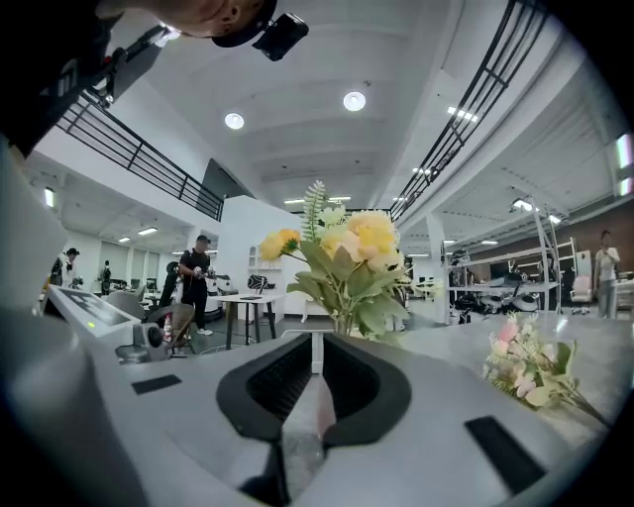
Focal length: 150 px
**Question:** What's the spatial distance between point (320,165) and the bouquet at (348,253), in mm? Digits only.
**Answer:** 6978

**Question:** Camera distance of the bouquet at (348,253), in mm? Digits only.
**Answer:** 149

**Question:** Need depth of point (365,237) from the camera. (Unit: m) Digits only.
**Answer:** 0.152

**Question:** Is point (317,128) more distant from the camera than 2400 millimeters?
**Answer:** yes

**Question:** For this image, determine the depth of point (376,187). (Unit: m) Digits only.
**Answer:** 6.537

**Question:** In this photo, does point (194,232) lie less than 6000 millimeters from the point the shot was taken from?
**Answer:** yes

